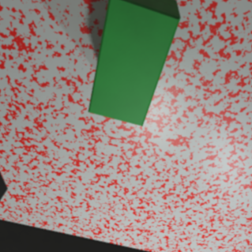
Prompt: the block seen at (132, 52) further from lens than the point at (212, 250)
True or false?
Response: False

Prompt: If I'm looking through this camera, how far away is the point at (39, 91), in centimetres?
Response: 27.3 centimetres

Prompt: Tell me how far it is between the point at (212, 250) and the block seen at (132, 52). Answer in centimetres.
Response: 39.4 centimetres

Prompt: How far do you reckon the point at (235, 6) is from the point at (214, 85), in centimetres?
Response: 7.4 centimetres

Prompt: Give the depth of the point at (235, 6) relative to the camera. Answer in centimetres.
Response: 19.8 centimetres

